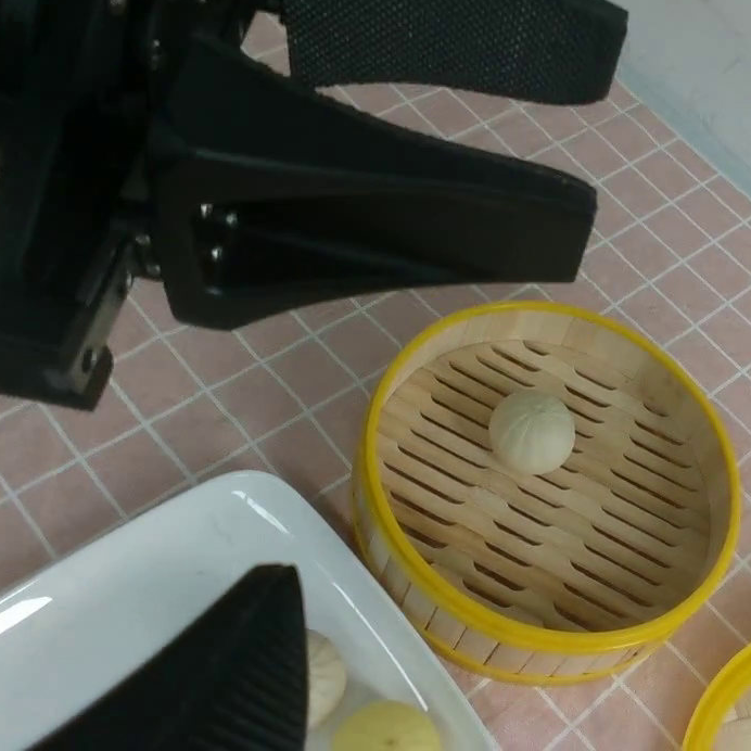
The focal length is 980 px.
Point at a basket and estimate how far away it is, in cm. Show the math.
Position in the image: (548, 570)
Opposite edges: (418, 338), (664, 639)
Size in the image = √((664 - 418)² + (639 - 338)²) = 389 px
Physical size ≈ 22.6 cm
Distance from the camera = focal length × physical size / size in the image = 980 × 22.6 / 389 = 56.9 cm
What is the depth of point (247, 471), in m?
0.564
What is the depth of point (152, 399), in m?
0.610
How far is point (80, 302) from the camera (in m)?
0.167
